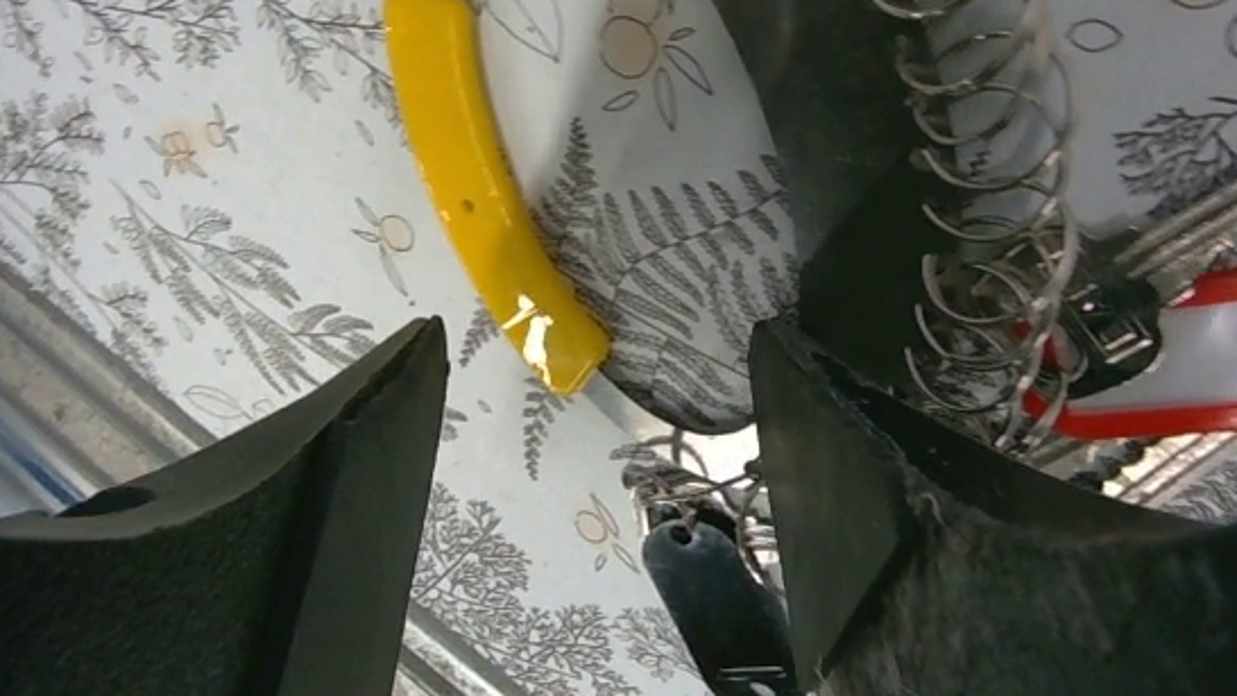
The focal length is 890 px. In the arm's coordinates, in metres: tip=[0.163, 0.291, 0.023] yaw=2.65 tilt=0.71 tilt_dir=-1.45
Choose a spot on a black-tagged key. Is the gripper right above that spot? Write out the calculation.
Black-tagged key: at (728, 620)
Where the gripper would land: (641, 303)
Gap right in the image ≈ 0.020 m
Gap up in the image ≈ -0.063 m
Image right, in the arm's axes = (cos(yaw), sin(yaw)) = (cos(2.65), sin(2.65)) = (-0.882, 0.472)
Image up, in the arm's axes = (-sin(yaw), cos(yaw)) = (-0.472, -0.882)
Move = gap right × image right + gap up × image up = 0.020 × (-0.882, 0.472) + (-0.063) × (-0.472, -0.882) = (0.012, 0.065) m
Goal = tip + move = (0.163, 0.291) + (0.012, 0.065) = (0.175, 0.356) m
Distance to move = √(0.012² + 0.065²) = 0.066 m
Lined up (within 0.02 m)? 0.066 ≥ 0.02, so no
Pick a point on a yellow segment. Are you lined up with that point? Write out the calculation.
Yellow segment: at (562, 343)
Where the gripper would land: (641, 303)
Gap right in the image ≈ -0.014 m
Gap up in the image ≈ -0.008 m
Image right, in the arm's axes = (cos(yaw), sin(yaw)) = (cos(2.65), sin(2.65)) = (-0.882, 0.472)
Image up, in the arm's axes = (-sin(yaw), cos(yaw)) = (-0.472, -0.882)
Move = gap right × image right + gap up × image up = -0.014 × (-0.882, 0.472) + (-0.008) × (-0.472, -0.882) = (0.016, 0.000) m
Goal = tip + move = (0.163, 0.291) + (0.016, 0.000) = (0.179, 0.291) m
Distance to move = √(0.016² + 0.000²) = 0.016 m
Lined up (within 0.02 m)? 0.016 < 0.02, so yes
